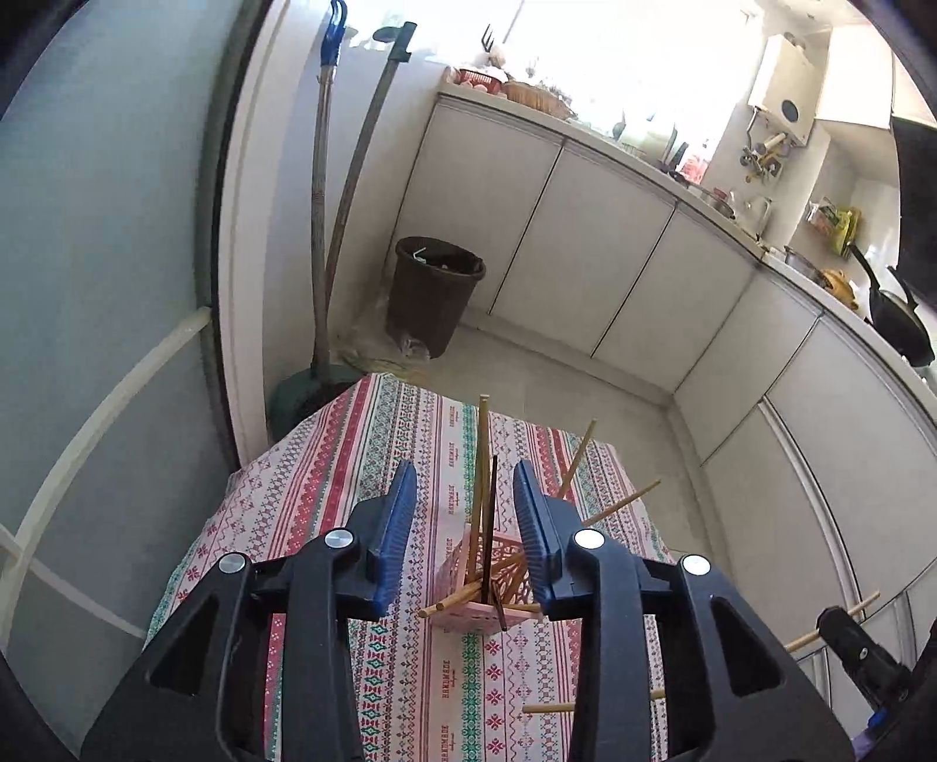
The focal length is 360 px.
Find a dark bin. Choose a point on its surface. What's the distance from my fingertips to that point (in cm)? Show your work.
Where the fingertips would meet: pixel (467, 477), depth ≈ 13.1 cm
Dark bin: pixel (431, 292), depth ≈ 91.2 cm
Ahead = object depth - fingertip depth = 91.2 - 13.1 = 78.1 cm
Right of the fingertips ≈ -9.6 cm
Down from the fingertips ≈ -26.8 cm
Distance = sqrt(ahead^2 + right^2 + down^2) = sqrt(78.1^2 + (-9.6)^2 + (-26.8)^2) = 83.1 cm
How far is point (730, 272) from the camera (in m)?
0.971
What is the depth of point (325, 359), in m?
0.562
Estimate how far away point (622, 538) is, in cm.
44.7
